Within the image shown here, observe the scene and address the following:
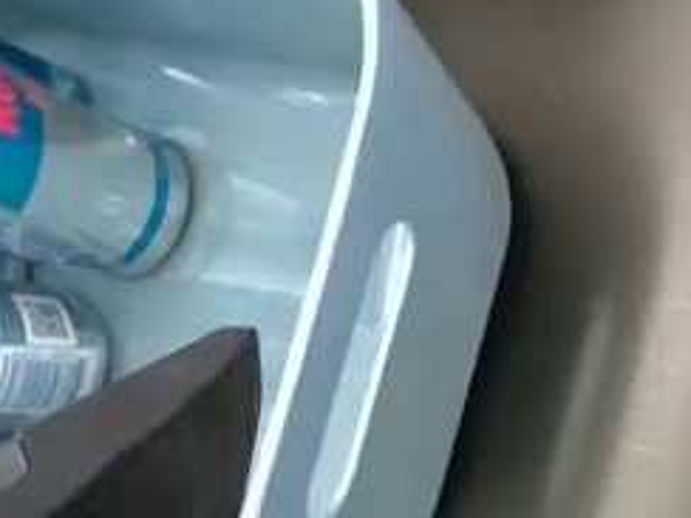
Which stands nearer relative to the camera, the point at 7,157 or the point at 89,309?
the point at 7,157

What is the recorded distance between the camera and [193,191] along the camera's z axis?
32.6 cm

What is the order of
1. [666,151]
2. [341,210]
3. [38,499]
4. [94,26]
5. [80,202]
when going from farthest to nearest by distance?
[94,26] → [80,202] → [666,151] → [341,210] → [38,499]

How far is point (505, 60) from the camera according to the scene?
0.912 ft

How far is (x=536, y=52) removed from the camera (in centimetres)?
27.3

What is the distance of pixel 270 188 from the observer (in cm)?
31.0

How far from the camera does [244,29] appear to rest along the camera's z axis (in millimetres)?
281

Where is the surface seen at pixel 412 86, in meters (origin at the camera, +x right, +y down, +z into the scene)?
(0.013, -0.034, 0.176)

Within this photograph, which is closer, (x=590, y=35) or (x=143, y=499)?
(x=143, y=499)

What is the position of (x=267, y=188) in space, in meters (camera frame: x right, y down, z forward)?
(-0.025, -0.024, 0.311)

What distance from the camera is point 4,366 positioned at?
0.296m

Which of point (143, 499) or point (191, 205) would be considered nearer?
point (143, 499)

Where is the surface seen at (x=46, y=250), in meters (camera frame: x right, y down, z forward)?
(-0.090, -0.003, 0.291)

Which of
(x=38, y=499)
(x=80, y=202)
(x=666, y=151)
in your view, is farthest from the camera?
(x=80, y=202)

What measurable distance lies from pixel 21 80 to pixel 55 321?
0.083 metres

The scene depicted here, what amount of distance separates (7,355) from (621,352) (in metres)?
0.186

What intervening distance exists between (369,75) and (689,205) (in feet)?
0.414

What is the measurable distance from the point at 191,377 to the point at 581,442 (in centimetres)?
18.1

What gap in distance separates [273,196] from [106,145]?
0.055m

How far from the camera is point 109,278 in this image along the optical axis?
337 millimetres

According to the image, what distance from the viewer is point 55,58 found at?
36.0cm

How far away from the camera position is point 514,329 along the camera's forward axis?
265 mm

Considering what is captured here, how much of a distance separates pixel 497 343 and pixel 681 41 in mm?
102
